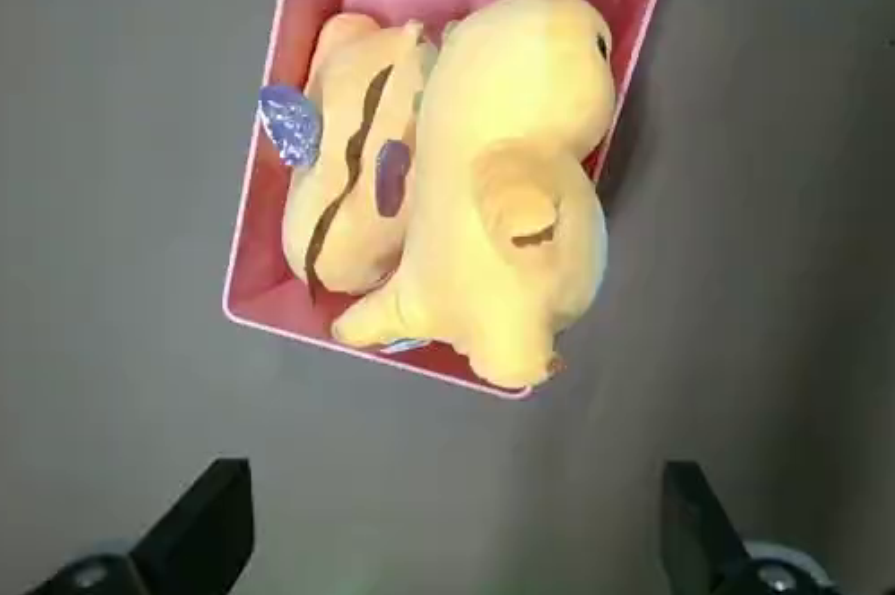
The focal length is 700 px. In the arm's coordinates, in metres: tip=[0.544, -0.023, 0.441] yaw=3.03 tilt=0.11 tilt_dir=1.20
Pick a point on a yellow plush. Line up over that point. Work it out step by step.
Yellow plush: pixel (504, 250)
Spot straight below the gripper: (501, 244)
Error right in the picture ≈ 0.002 m
Error up in the picture ≈ -0.004 m
Picture right, in the arm's axes = (cos(yaw), sin(yaw)) = (cos(3.03), sin(3.03)) = (-0.994, 0.111)
Picture up, in the arm's axes = (-sin(yaw), cos(yaw)) = (-0.111, -0.994)
Move = error right × picture right + error up × picture up = 0.002 × (-0.994, 0.111) + (-0.004) × (-0.111, -0.994) = (-0.002, 0.004) m
Goal = tip + move = (0.544, -0.023) + (-0.002, 0.004) = (0.542, -0.019) m
Distance to move = √((-0.002)² + 0.004²) = 0.004 m
Already lined up (within 0.02 m)? 0.004 < 0.02, so yes
